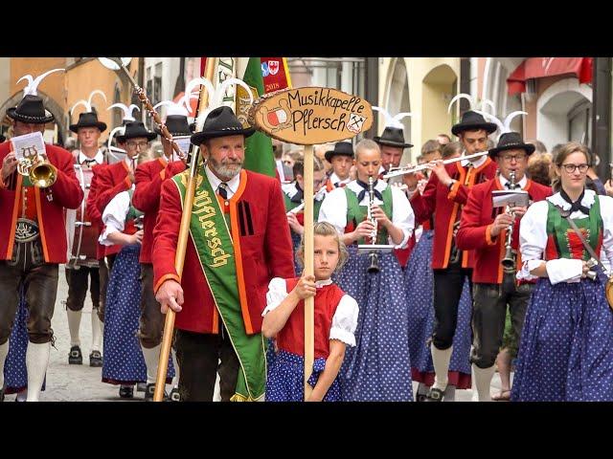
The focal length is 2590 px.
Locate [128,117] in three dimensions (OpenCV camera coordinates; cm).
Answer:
(-144, -91, 2091)

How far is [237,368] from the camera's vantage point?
11732 mm

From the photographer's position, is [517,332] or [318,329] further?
[517,332]

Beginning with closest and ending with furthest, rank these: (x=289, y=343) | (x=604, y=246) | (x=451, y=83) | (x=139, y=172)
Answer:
(x=289, y=343) < (x=604, y=246) < (x=139, y=172) < (x=451, y=83)

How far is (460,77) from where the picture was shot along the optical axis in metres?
41.3

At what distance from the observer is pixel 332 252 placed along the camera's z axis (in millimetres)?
11413

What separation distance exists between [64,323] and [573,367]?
13.0 metres

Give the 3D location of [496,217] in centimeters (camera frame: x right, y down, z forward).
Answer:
(117, -7, 1595)

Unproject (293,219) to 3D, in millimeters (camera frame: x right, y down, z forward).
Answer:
(-95, -74, 18995)

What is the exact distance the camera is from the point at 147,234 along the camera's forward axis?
1647 cm

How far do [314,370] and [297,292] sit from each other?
42 centimetres

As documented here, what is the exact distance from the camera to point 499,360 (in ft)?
61.8

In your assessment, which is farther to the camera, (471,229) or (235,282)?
(471,229)

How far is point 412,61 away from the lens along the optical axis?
45462 millimetres

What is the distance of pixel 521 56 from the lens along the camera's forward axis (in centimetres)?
3250

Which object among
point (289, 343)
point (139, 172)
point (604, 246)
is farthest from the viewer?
point (139, 172)

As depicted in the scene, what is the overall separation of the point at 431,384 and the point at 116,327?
2328mm

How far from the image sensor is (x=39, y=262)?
1497 centimetres

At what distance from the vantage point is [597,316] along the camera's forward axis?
1409 centimetres

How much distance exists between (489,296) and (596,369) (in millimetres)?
2500

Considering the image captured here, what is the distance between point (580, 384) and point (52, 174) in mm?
3185

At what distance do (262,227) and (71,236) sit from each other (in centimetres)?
399

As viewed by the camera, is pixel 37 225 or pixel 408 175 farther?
pixel 408 175
